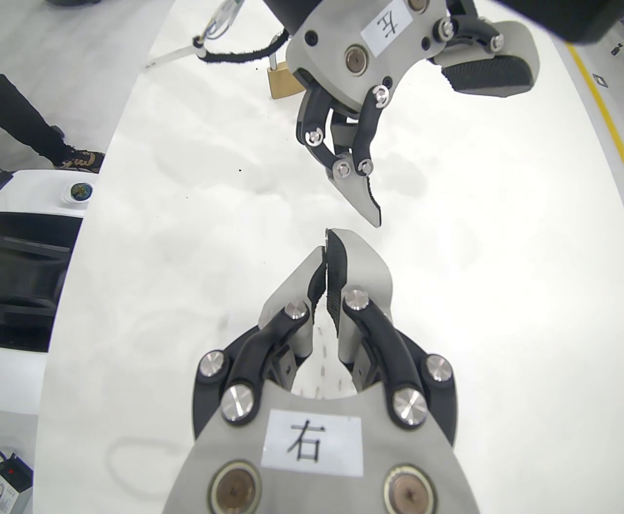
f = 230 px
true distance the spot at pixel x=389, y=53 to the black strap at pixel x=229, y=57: 10.0 in
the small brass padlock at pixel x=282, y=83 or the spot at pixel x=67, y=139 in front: The small brass padlock at pixel x=282, y=83
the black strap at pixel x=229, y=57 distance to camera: 10.6 in
